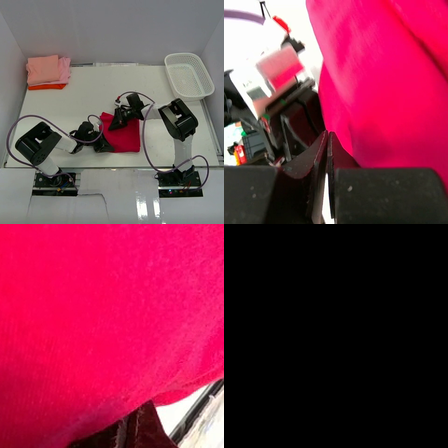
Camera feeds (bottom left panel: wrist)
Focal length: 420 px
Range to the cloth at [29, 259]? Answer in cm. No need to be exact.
Roughly 7 cm
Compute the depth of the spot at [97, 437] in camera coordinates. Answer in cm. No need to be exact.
Roughly 10 cm
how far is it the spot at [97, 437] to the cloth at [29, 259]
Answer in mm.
Roughly 51 mm
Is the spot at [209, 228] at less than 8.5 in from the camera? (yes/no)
Yes
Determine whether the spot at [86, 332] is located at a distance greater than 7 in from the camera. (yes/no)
No
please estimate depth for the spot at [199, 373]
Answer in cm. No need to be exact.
Roughly 15 cm
